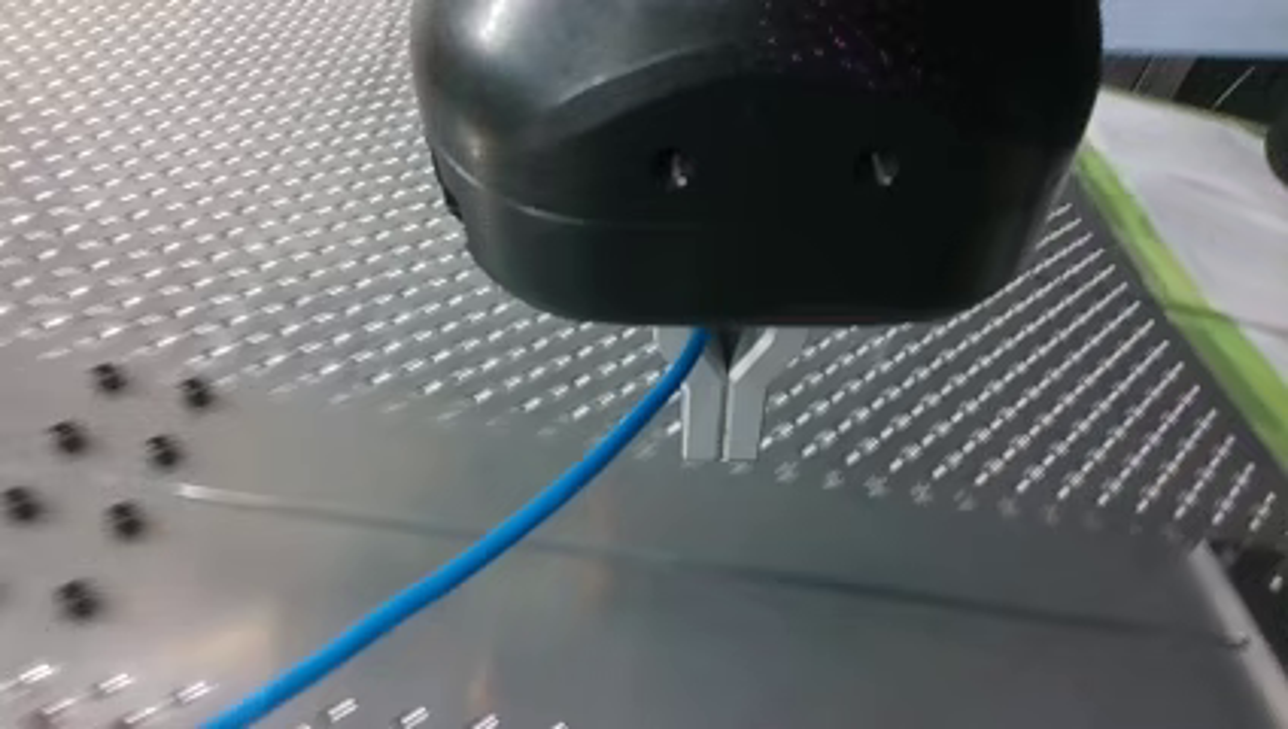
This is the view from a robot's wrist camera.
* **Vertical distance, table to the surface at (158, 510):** 0.000 m.
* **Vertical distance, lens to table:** 0.248 m.
